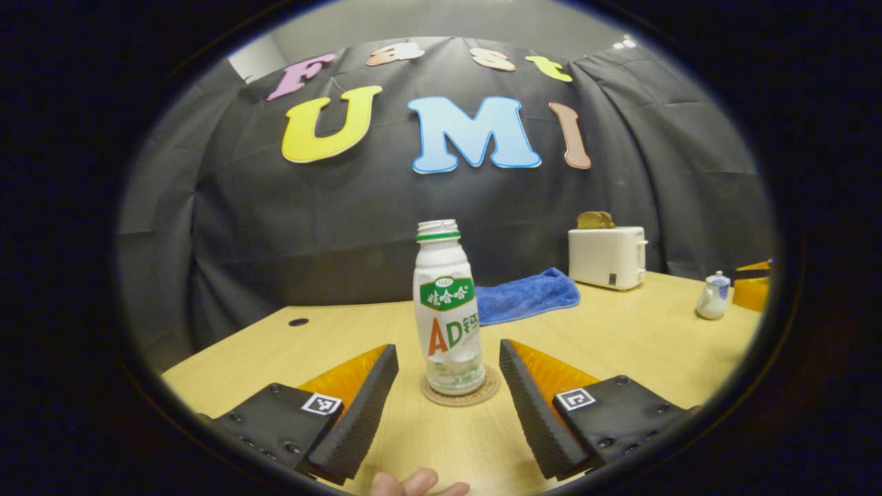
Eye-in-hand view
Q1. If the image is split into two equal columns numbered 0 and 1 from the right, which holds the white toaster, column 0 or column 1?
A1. column 0

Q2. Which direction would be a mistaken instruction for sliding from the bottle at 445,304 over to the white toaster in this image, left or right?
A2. left

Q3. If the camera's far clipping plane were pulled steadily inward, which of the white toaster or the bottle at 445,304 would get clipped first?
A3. the white toaster

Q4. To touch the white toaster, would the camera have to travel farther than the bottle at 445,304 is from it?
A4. yes

